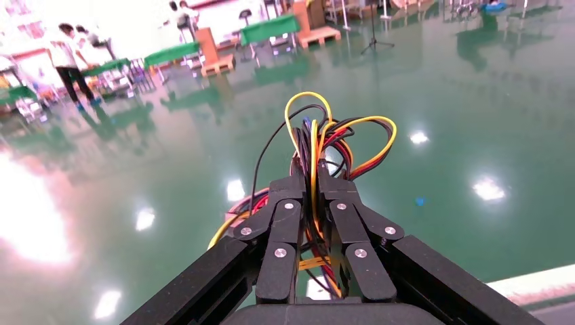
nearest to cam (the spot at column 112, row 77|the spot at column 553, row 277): spot at column 553, row 277
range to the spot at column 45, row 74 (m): 6.41
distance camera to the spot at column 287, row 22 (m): 6.13
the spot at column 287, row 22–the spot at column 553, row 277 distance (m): 6.60
